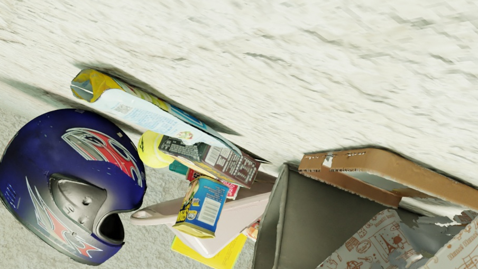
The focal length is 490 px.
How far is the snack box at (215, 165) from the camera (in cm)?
71.1
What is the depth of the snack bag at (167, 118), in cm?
55.5
